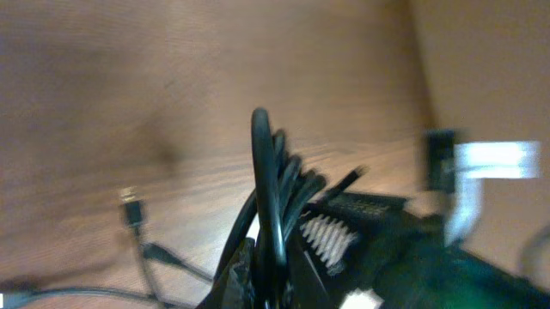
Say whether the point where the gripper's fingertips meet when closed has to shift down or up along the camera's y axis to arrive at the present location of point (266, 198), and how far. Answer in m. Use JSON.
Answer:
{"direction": "up", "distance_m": 0.021}

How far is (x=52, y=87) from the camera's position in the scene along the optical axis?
0.830 feet

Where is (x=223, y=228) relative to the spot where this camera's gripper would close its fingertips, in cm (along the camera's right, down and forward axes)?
(-6.3, 5.6, 24.6)

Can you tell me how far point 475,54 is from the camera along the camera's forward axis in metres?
0.697

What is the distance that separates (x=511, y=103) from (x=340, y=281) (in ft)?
2.454

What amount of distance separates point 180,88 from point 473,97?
736 millimetres

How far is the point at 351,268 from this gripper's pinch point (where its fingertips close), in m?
0.093

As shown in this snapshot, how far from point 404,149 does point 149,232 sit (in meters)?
0.568

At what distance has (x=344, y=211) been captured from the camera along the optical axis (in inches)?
7.15

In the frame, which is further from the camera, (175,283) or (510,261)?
(510,261)

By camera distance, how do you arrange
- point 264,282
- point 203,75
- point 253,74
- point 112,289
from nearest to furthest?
point 264,282 → point 112,289 → point 203,75 → point 253,74

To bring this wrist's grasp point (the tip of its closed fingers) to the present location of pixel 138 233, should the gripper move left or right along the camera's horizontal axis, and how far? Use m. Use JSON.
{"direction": "left", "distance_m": 0.138}

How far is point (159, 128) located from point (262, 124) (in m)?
0.247

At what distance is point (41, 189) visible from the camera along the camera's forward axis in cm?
23.9

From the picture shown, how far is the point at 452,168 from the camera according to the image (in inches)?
6.74

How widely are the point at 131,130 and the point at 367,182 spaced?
41.8cm

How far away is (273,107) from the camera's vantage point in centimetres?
41.4

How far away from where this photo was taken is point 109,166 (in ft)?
0.896

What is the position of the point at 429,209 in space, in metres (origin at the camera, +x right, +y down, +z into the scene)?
(0.385, 0.138, 0.696)

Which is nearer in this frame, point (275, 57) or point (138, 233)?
point (138, 233)

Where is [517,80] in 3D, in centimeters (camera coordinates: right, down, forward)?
(56.6, -17.5, 64.6)

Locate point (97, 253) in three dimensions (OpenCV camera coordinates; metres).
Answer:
(-0.167, 0.092, 0.259)

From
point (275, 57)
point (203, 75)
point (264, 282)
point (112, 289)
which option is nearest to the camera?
point (264, 282)

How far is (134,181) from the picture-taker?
0.286 m

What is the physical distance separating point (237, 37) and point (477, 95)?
2.141ft

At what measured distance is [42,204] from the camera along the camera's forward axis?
0.239 meters

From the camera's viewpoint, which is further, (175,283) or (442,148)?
(175,283)
